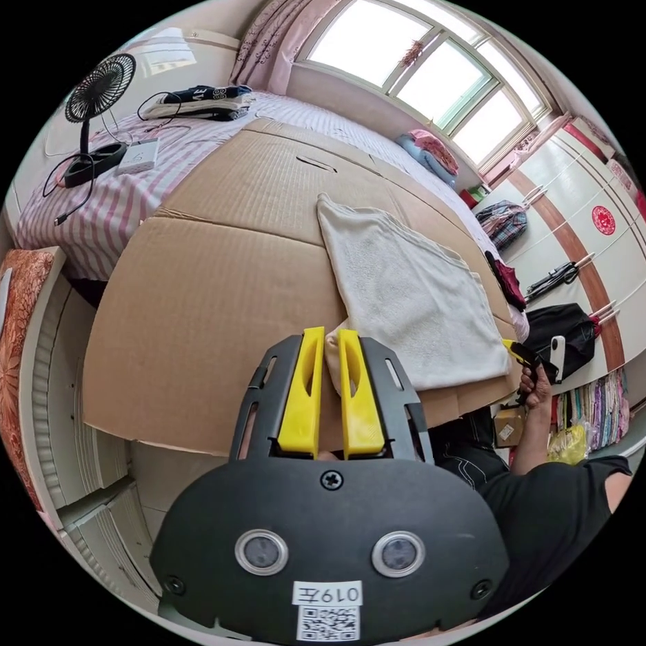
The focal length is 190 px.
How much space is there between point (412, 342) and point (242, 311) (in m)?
0.271

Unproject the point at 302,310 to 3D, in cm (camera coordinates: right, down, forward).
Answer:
(-2.8, -1.7, 26.1)

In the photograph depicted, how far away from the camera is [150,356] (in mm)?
161

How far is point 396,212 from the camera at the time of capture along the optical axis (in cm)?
53.4

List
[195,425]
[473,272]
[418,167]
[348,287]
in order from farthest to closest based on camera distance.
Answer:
[418,167], [473,272], [348,287], [195,425]

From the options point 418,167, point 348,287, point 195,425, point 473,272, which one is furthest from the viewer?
point 418,167

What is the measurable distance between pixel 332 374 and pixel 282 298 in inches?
4.68

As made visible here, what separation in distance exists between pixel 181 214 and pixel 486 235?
7.617 feet

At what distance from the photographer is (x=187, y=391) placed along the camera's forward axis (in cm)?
16.7

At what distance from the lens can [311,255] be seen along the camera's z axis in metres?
0.308

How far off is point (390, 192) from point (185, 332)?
2.529 ft

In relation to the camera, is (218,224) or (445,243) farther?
(445,243)

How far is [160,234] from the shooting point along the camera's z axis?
21.4 centimetres

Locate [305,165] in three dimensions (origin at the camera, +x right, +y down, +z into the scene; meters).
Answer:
(-0.052, -0.455, 0.455)

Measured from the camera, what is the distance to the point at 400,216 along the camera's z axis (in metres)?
0.534

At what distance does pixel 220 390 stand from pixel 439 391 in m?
0.354

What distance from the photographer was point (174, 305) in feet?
0.633

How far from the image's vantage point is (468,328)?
0.426m

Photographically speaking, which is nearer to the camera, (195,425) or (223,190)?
(195,425)

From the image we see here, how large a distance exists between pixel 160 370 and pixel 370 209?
51.2 centimetres

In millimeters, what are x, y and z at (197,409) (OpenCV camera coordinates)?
(-131, 89, 164)

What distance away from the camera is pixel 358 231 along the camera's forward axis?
1.237ft

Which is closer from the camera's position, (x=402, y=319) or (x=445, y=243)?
(x=402, y=319)
